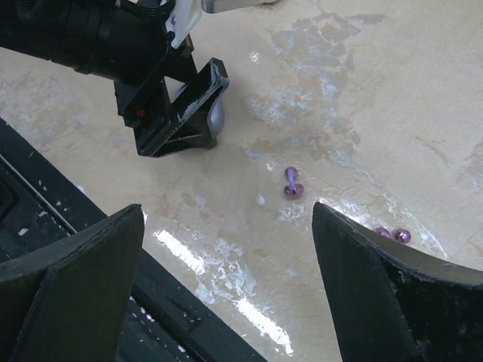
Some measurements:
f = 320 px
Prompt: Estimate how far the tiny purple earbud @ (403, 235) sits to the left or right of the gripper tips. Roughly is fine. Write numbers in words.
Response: Right: six inches

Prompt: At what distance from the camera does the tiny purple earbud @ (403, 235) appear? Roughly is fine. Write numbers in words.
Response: Ten inches

